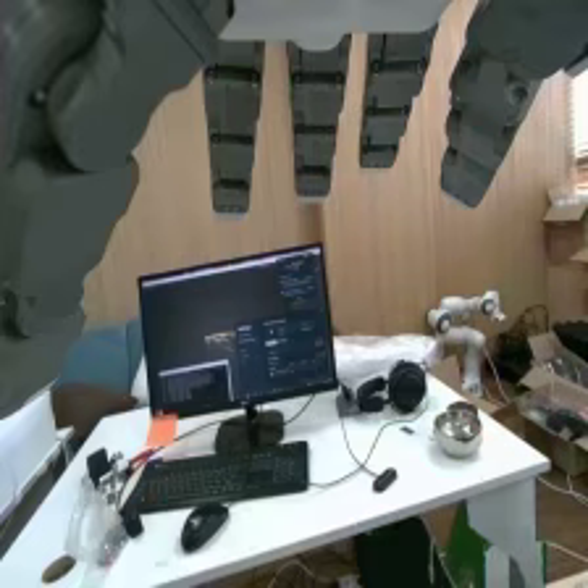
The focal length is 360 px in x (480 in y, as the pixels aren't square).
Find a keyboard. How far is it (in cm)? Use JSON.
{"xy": [279, 471], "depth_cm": 86.3}
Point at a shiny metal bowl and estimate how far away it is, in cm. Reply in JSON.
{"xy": [458, 434], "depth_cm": 84.1}
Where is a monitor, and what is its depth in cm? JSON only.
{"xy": [248, 334], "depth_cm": 102.3}
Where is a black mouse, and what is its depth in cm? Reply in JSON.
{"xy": [203, 523], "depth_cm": 70.7}
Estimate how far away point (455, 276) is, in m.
2.872
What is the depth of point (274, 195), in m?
2.655
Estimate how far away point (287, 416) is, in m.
1.114
